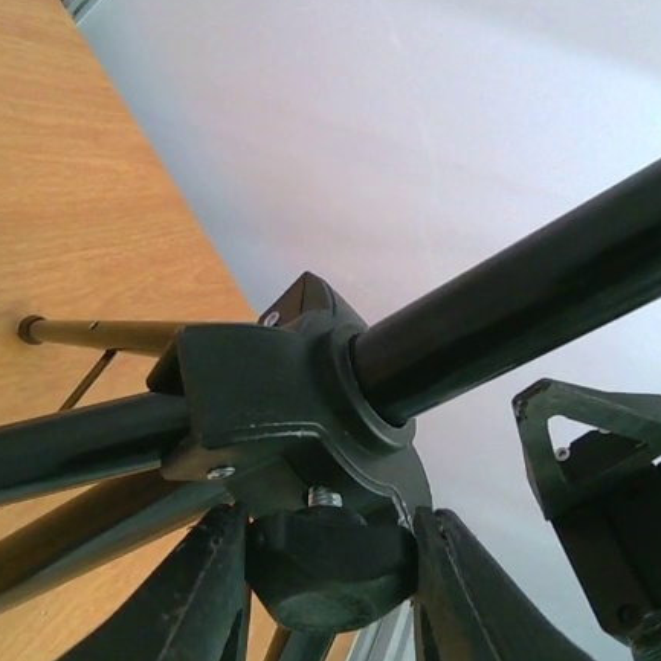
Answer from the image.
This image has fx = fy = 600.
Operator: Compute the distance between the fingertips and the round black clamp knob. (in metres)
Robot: Around 0.011 metres
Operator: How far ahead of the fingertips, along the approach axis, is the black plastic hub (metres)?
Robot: Around 0.009 metres
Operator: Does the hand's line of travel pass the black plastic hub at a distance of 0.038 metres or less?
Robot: Yes
